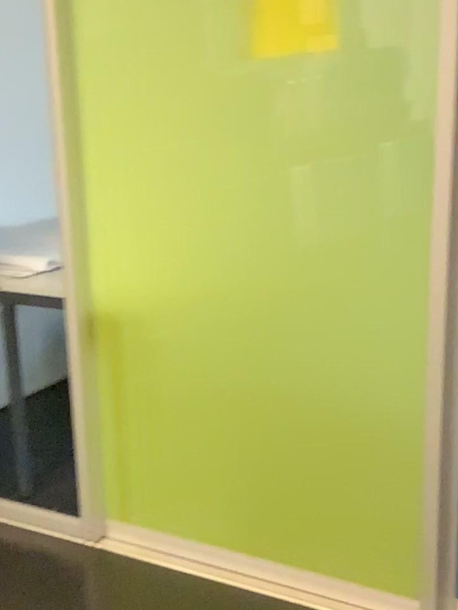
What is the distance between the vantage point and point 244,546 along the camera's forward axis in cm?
271

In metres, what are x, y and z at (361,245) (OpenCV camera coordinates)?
(0.31, -0.14, 2.34)

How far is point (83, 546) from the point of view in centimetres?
292

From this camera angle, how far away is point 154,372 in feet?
8.88

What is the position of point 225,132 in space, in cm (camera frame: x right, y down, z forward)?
(-1, -42, 244)

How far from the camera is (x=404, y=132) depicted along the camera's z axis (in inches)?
87.8

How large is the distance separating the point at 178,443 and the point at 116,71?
1.00m

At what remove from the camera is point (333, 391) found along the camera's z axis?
2454 millimetres

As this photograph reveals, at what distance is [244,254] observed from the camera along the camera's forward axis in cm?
249

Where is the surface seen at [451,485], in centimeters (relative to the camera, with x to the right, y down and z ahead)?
(52, 42, 236)

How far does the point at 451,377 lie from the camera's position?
2.31m

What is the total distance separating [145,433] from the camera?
109 inches

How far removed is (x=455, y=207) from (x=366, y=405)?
1.69 ft

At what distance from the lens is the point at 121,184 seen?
8.58ft
